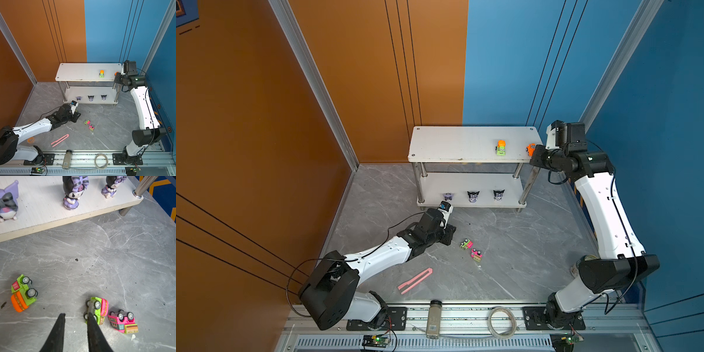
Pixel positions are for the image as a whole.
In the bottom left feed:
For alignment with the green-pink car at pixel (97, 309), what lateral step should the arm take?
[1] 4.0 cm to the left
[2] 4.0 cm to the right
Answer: [2]
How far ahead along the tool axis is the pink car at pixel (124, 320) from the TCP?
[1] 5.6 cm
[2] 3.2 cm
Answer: [1]
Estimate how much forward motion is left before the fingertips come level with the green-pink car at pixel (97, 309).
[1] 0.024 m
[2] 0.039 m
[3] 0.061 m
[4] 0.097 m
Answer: [3]
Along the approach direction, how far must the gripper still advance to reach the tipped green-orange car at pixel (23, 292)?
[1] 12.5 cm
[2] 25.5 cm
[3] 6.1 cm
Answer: [3]
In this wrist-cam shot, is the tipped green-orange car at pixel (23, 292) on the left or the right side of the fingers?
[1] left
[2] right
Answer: [1]
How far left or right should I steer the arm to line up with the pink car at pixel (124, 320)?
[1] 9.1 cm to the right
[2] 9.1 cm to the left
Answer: [1]
